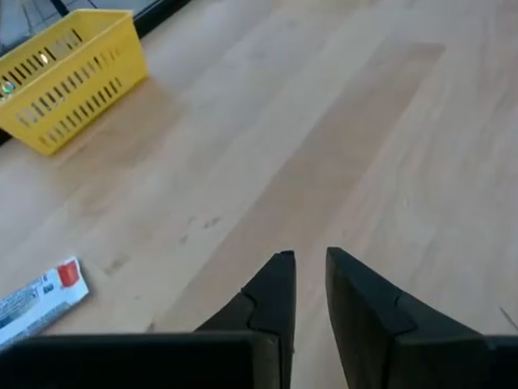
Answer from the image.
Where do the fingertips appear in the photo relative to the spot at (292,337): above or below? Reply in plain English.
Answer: The fingertips appear above the spot at (292,337) in the photo.
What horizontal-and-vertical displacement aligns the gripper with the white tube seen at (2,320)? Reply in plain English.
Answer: The planar move that aligns the end effector with the white tube seen at (2,320) is 0.162 meters to the left and 0.074 meters down.
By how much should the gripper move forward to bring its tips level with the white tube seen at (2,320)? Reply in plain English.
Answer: Ignoring sideways offset, the white tube seen at (2,320) is ahead of the fingertips along the gripper's axis by 0.061 meters.
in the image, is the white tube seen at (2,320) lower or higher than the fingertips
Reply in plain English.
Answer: The white tube seen at (2,320) is lower in the image.
